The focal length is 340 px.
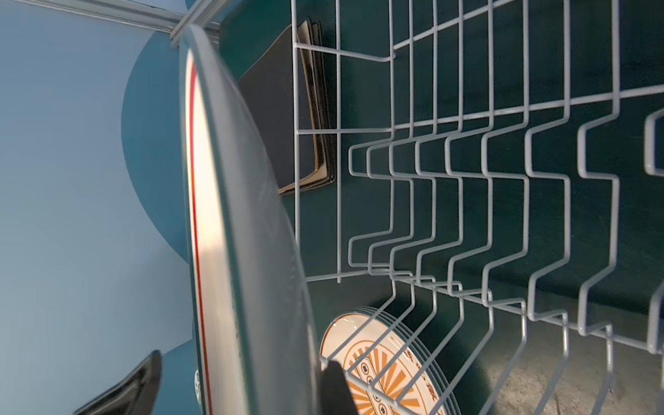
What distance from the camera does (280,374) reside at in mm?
70

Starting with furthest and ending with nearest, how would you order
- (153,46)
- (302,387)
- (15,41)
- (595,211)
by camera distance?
(153,46), (15,41), (595,211), (302,387)

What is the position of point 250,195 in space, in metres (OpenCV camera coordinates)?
(-0.019, -0.003, 0.078)

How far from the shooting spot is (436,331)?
36.7 cm

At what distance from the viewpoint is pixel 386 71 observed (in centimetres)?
38.1

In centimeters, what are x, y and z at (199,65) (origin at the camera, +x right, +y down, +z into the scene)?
(-3.5, -3.5, 8.5)

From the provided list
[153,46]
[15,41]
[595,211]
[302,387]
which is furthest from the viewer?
[153,46]

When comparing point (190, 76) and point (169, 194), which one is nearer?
point (190, 76)

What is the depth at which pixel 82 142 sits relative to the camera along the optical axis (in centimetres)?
64.3

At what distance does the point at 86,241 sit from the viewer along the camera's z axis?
2.172 ft

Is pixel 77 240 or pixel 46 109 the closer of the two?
pixel 46 109

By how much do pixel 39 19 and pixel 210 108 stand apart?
78.7cm

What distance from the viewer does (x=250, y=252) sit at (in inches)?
2.91

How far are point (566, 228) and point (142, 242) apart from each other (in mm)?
752

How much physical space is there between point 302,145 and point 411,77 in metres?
0.167

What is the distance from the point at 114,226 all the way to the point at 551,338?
0.751 m

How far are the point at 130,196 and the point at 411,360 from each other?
640 millimetres

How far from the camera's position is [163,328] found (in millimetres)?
773

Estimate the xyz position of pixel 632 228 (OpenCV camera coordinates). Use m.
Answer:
(0.195, 0.012, 0.248)

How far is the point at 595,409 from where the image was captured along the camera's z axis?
10.54 inches

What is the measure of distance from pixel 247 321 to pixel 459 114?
29.3 cm

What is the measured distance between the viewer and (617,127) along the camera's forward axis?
24.5 cm

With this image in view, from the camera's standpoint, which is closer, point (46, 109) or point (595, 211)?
point (595, 211)
